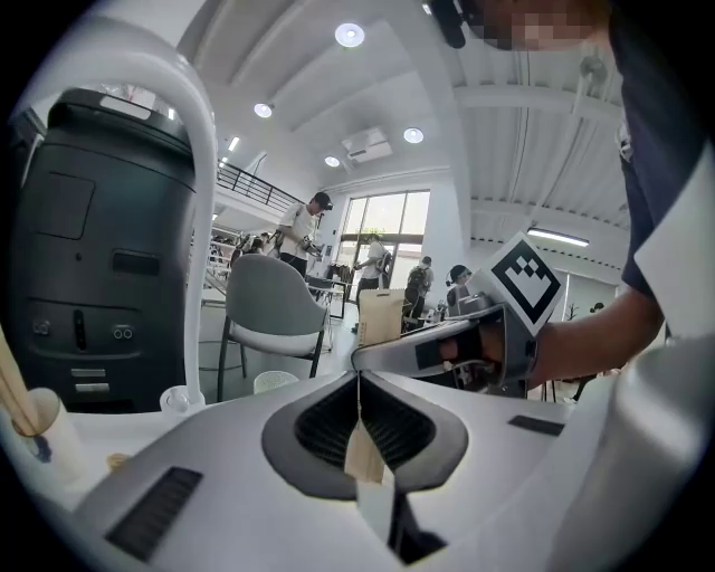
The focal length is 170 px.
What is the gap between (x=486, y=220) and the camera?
9.025 feet

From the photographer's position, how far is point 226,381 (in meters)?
0.826

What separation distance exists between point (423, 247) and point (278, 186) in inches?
200.29

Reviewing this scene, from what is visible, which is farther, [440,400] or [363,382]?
[363,382]

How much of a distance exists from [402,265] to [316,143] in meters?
4.952

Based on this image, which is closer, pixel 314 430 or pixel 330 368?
pixel 314 430

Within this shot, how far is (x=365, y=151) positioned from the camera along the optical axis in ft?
13.519

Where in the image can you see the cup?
(43,410)

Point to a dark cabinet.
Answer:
(101, 279)

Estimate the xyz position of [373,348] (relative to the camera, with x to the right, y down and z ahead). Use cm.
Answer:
(1.4, 5.0, 13.5)

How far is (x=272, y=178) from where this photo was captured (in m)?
4.683

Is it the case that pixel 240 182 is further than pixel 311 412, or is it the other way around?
pixel 240 182

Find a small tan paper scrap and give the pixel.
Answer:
[363, 453]

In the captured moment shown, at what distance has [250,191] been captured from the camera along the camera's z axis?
418.1cm

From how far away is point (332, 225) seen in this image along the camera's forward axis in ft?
20.838

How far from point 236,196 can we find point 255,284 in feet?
17.483

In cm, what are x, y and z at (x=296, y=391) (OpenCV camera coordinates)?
(-2.9, 5.1, 7.3)

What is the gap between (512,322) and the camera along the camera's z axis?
91 millimetres

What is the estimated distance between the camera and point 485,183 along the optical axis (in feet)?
6.147

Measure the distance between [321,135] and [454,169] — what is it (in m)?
4.813
